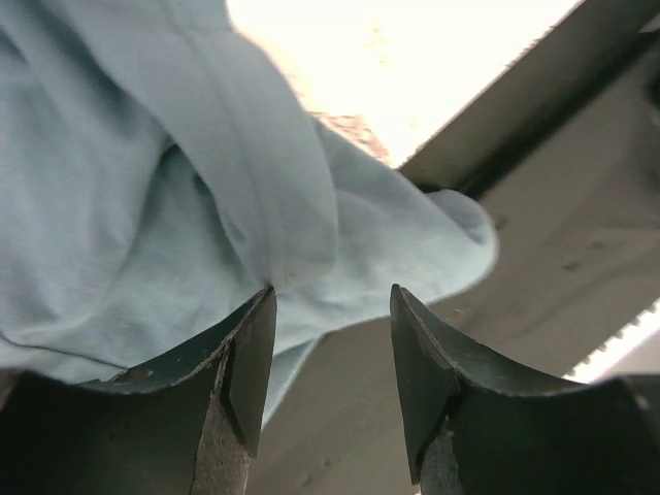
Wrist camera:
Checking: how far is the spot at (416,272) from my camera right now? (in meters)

It's about 0.160 m away.

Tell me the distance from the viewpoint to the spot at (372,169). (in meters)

The spot at (372,169) sits about 0.159 m away.

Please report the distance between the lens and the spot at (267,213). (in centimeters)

Somewhere near 12.8 cm.

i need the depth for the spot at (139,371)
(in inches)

3.0 in from the camera.

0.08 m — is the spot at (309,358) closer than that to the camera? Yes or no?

no

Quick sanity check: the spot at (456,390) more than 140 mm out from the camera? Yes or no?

no

